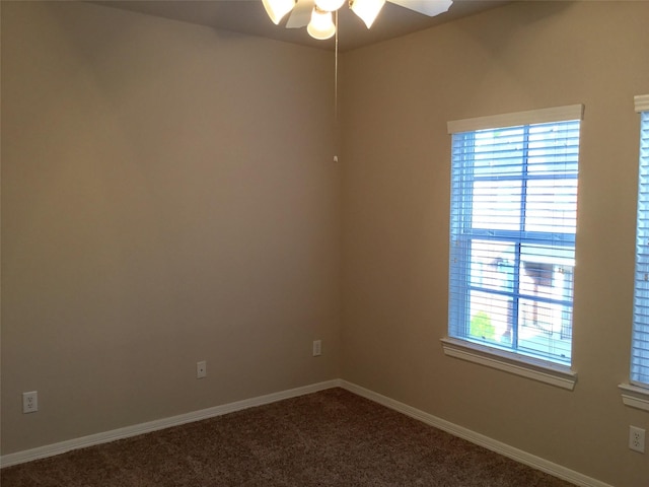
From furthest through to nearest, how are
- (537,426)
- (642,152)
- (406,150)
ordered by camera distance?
(406,150)
(537,426)
(642,152)

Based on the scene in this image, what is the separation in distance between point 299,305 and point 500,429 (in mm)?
1657

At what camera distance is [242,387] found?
13.0 ft

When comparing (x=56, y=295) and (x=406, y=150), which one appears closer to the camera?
(x=56, y=295)

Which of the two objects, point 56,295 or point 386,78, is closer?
point 56,295

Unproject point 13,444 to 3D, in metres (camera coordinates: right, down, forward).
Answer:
(-1.73, 1.12, 3.11)

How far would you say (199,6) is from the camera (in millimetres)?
3234

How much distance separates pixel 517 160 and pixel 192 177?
2.02m

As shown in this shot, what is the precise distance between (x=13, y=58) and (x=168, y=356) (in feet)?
6.41

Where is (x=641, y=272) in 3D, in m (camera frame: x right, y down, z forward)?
(1.52, 0.14, 2.67)

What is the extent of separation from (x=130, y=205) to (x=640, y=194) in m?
2.80

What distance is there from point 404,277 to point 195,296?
143 cm

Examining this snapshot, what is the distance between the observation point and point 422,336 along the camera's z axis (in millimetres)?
3771

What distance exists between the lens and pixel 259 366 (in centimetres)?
404

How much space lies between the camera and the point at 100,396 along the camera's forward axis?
338cm

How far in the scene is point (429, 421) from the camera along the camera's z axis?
12.2 feet

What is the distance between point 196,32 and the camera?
3.57m

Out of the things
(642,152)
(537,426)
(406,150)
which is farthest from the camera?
(406,150)

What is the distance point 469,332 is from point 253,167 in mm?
1826

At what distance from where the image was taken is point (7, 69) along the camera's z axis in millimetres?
2973

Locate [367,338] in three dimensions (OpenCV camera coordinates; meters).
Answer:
(0.33, 0.72, 4.23)

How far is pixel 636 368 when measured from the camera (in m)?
2.71

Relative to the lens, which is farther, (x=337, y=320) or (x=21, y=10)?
(x=337, y=320)
